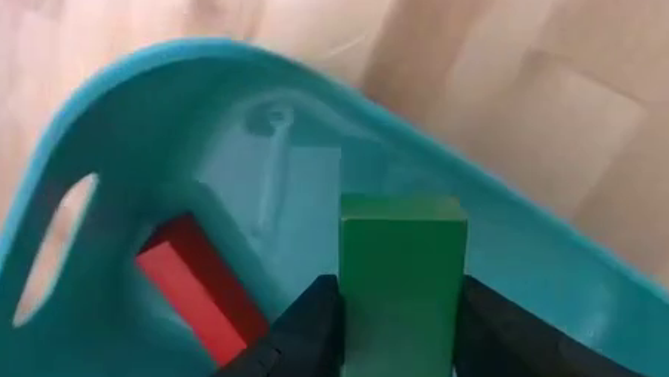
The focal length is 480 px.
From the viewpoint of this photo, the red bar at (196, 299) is 16.8 centimeters away.
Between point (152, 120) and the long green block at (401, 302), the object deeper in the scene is point (152, 120).
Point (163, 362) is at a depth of 18.7 centimeters.
